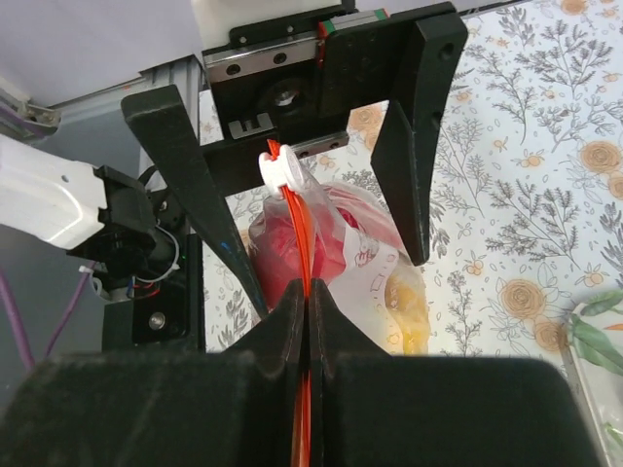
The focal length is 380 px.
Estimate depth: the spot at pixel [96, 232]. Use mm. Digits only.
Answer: 330
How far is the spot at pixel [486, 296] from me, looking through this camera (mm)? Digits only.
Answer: 381
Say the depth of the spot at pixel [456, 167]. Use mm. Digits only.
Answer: 436
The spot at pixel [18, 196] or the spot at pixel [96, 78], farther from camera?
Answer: spot at pixel [96, 78]
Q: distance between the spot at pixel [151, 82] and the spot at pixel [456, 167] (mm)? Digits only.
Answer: 479
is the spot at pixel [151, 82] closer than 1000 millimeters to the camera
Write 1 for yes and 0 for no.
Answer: 1
